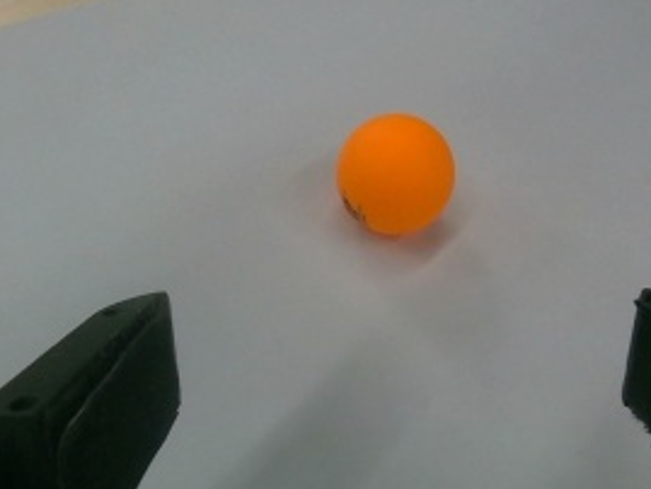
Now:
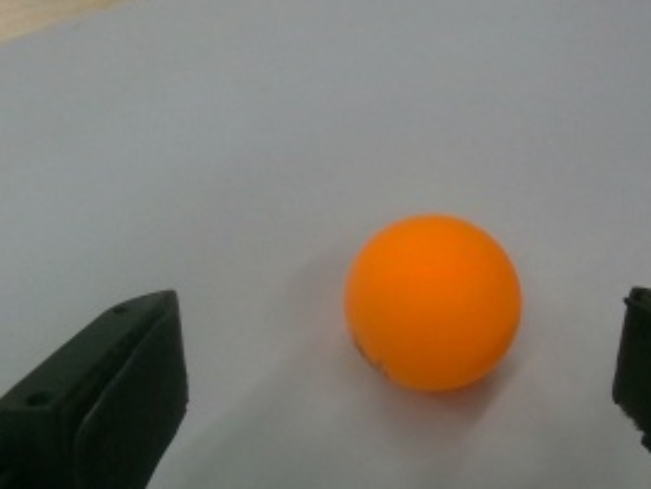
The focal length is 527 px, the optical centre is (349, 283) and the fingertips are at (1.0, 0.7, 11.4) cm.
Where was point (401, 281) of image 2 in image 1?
[374, 151]
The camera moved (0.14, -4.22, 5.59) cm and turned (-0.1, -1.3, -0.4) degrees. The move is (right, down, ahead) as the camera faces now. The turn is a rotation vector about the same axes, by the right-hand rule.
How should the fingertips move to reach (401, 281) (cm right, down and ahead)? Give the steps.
Same point in image 1: (374, 151)
Lens distortion: small
Corrected for the turn = (374, 151) rotated by (0.1, 1.3, 0.4) degrees = (387, 150)
Disparity in y = 150 - 281 = -131 px
Pixels from centre = 150 - 283 = -133 px
Depth = (focal length × move down - pixels from centre × move ahead) / disparity = (527 × (-4.22) - (-133) × 5.59) / (-131) = (-2223.94 - (-743.47)) / (-131) = -1480.47 / (-131) = 11.3 cm
Right of the camera = (x - centre x) × depth / focal length = (401 - 349) × 11.3 / 527 = 1.1 cm
Down from the camera = (y - centre y) × depth / focal length = (281 - 283) × 11.3 / 527 = 0.0 cm
From the fingertips = (right, down, depth) - fingertips = (1.1, 0.0, 11.3) - (1.0, 0.7, 11.4) = (0.1, -0.7, -0.1) cm
Between the fingers? yes
